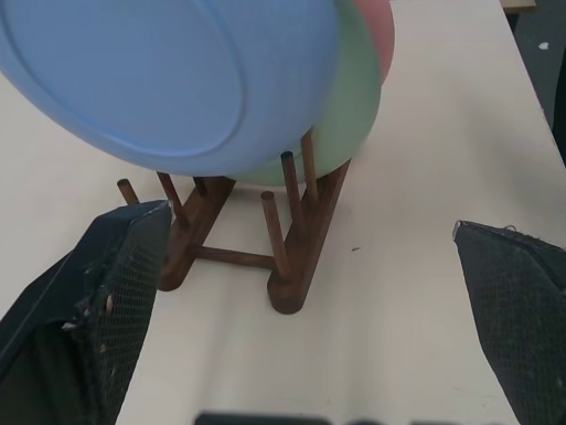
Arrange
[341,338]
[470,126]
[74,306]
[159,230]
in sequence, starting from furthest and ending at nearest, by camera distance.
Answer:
[470,126], [341,338], [159,230], [74,306]

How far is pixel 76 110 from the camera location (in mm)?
199

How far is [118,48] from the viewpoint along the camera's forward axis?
0.165m

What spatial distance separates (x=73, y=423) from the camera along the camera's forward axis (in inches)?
2.63

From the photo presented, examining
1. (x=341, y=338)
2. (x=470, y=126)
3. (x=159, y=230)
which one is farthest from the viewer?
(x=470, y=126)

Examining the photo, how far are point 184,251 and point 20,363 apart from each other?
0.253m

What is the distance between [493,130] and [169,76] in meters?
0.311

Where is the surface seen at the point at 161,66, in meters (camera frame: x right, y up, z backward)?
(-0.047, 0.057, -0.168)

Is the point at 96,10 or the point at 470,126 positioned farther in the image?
the point at 470,126

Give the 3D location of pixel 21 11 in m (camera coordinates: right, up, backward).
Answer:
(-0.098, 0.075, -0.160)

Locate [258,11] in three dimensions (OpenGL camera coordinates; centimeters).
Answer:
(-0.8, 6.9, -14.7)

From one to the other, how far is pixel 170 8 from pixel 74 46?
50 millimetres

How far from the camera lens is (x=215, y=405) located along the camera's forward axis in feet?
0.807

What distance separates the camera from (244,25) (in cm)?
14.8

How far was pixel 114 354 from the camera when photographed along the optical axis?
0.070m

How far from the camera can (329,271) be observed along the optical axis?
0.971ft

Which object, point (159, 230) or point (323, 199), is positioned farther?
point (323, 199)

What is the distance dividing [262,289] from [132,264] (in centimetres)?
22.1

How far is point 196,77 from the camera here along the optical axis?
0.168 meters

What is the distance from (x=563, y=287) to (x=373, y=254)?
23.3cm

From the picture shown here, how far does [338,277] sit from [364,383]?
2.82 inches

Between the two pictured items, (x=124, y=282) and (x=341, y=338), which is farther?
(x=341, y=338)

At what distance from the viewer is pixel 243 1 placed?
0.144 m
